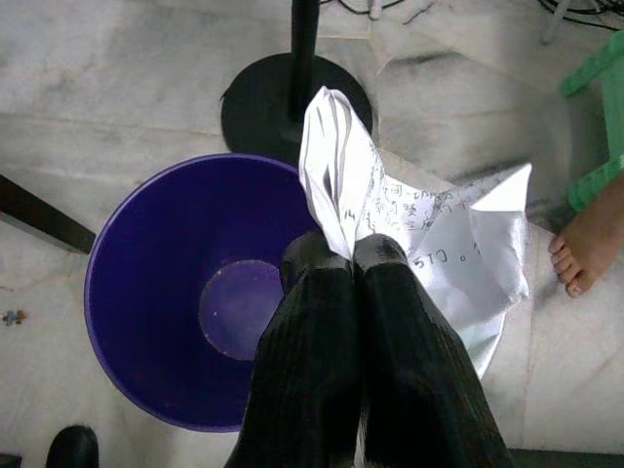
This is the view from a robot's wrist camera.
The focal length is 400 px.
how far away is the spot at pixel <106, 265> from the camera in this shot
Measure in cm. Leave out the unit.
36.8

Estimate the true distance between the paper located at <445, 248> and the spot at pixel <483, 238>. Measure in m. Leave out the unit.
0.011

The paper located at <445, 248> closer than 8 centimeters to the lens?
No

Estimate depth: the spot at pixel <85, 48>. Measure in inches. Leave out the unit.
29.9

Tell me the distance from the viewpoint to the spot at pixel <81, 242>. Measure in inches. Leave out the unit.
24.6

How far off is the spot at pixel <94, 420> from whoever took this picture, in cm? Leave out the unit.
59.5

